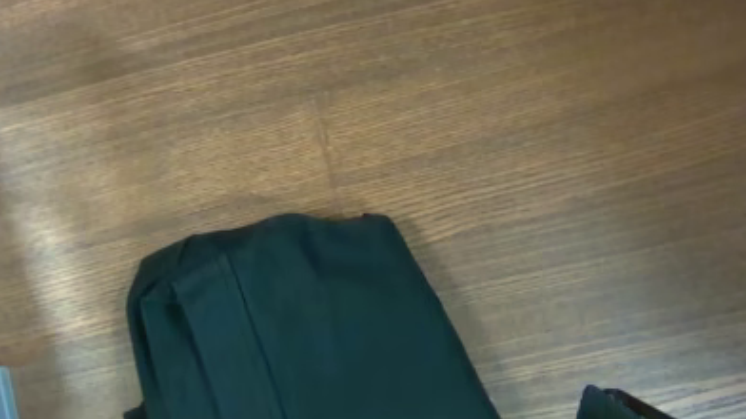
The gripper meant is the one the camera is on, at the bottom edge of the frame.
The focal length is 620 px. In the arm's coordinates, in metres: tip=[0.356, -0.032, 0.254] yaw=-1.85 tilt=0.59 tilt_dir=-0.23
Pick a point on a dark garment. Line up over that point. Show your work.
Dark garment: at (292, 332)
Where the gripper would land: (310, 326)
Offset right in the picture ≈ -0.008 m
Offset up in the picture ≈ -0.003 m
Picture right, in the arm's axes = (cos(yaw), sin(yaw)) = (cos(-1.85), sin(-1.85)) = (-0.276, -0.961)
Picture up, in the arm's axes = (-sin(yaw), cos(yaw)) = (0.961, -0.276)
Move = offset right × picture right + offset up × picture up = -0.008 × (-0.276, -0.961) + (-0.003) × (0.961, -0.276) = (-0.001, 0.009) m
New position = tip + move = (0.356, -0.032) + (-0.001, 0.009) = (0.355, -0.023) m
Distance to move = √((-0.001)² + 0.009²) = 0.009 m
Lined up before moving (within 0.02 m)? 0.009 < 0.02, so yes
